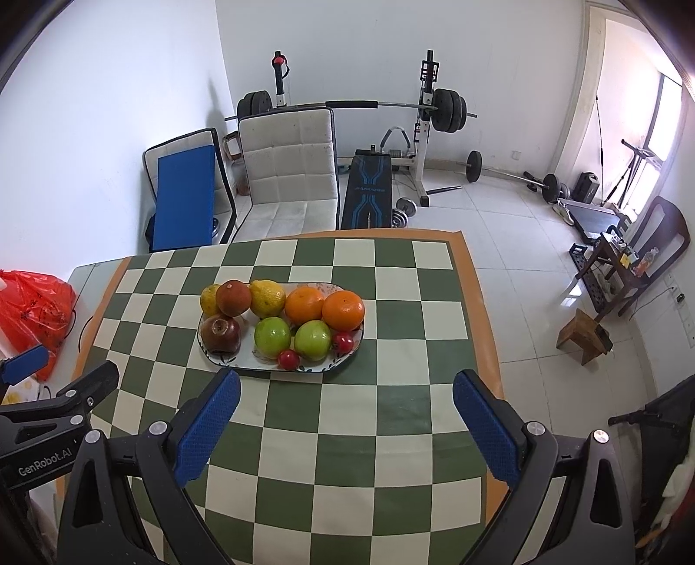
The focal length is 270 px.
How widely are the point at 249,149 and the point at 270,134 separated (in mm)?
114

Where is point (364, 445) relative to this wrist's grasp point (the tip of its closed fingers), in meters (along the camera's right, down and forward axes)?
(0.026, 0.169, 0.197)

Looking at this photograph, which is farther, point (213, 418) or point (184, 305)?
point (184, 305)

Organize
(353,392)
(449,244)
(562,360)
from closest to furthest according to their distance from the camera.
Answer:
(353,392) → (449,244) → (562,360)

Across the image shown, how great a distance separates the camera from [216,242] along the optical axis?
40.22 inches

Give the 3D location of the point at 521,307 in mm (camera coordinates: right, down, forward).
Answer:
(1001, 69, 1282)

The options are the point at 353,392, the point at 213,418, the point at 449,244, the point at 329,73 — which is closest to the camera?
the point at 213,418

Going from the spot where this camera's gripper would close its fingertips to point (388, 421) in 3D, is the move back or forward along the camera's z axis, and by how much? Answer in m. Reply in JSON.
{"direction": "forward", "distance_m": 0.216}

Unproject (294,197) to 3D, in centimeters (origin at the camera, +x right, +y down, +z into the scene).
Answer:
(-22.7, -43.6, 113.0)

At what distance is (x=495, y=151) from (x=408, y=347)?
8.007 feet

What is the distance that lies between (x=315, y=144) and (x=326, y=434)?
3.320 ft

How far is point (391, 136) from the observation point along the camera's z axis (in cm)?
185.6

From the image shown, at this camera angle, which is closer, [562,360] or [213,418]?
[213,418]

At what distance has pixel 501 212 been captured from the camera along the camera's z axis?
70.19 inches

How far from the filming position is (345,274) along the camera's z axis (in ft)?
1.636

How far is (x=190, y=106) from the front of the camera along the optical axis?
44.61 inches

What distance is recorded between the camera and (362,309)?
15.27 inches

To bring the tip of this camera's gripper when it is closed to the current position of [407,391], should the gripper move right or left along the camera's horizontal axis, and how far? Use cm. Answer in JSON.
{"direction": "right", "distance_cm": 9.1}

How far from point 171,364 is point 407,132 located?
7.186ft

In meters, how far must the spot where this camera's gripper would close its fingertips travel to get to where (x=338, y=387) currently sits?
0.267

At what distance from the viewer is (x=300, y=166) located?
3.374 feet

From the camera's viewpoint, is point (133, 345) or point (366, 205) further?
point (366, 205)

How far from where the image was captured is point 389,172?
5.555 ft

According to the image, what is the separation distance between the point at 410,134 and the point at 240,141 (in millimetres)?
1501

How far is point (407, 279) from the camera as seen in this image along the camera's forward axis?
19.21 inches

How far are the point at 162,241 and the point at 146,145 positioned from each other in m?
0.526

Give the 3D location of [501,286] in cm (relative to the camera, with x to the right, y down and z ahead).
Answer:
(90.9, -5.1, 136.8)
